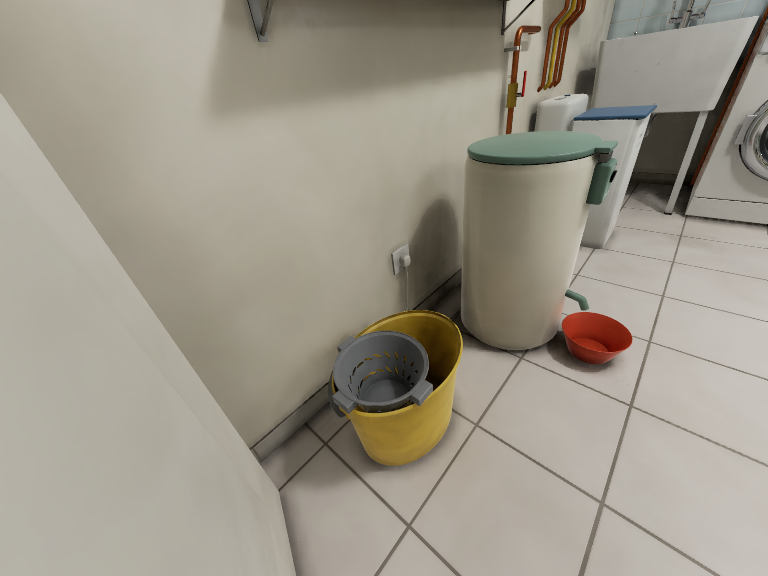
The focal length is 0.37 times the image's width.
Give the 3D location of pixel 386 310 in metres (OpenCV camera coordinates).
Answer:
(0.009, 0.079, 1.076)

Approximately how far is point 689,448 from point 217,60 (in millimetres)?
1299

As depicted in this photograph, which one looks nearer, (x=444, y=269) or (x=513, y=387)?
(x=513, y=387)

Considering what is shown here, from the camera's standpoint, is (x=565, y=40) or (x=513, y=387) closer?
(x=513, y=387)

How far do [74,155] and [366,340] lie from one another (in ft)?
2.032

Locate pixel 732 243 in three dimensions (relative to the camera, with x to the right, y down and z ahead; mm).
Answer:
(1642, -210, 1435)

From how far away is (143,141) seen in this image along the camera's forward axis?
46.7 centimetres

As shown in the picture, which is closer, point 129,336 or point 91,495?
point 91,495

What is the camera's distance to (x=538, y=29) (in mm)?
1167

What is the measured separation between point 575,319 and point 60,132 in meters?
1.307

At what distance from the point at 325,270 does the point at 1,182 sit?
590 mm

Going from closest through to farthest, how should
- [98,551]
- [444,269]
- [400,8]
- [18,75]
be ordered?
[98,551] → [18,75] → [400,8] → [444,269]

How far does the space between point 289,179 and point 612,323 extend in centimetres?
107.8

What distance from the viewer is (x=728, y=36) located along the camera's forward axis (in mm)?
1306

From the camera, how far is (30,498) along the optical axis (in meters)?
0.170

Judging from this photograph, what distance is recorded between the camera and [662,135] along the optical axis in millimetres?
2013

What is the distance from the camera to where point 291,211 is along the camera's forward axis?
687 millimetres

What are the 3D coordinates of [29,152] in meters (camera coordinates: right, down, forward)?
(-0.350, -0.134, 0.301)

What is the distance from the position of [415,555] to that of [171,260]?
761 mm

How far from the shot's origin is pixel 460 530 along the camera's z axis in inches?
26.17

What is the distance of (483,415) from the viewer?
2.884 ft

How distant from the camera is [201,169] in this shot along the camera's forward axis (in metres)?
0.534

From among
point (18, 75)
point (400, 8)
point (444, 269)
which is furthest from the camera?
point (444, 269)
